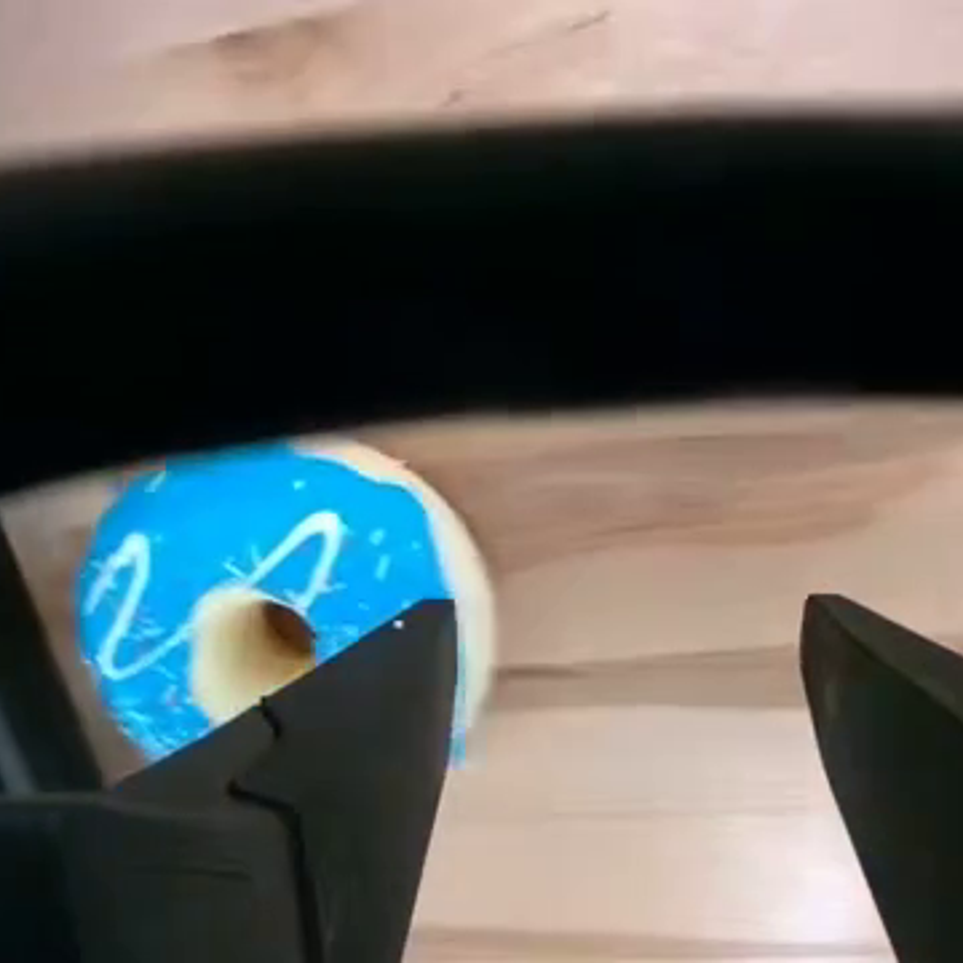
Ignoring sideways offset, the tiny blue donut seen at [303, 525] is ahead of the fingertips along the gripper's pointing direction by 5.8 centimetres.
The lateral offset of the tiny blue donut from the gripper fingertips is 5.9 centimetres left.
